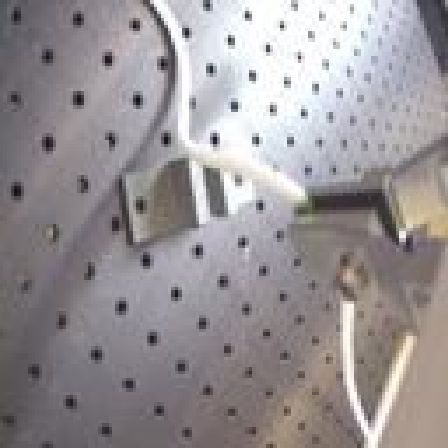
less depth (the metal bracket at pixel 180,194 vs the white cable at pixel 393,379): the metal bracket
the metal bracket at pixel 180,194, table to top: 0.030 metres
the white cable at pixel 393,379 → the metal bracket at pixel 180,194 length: 0.310 metres
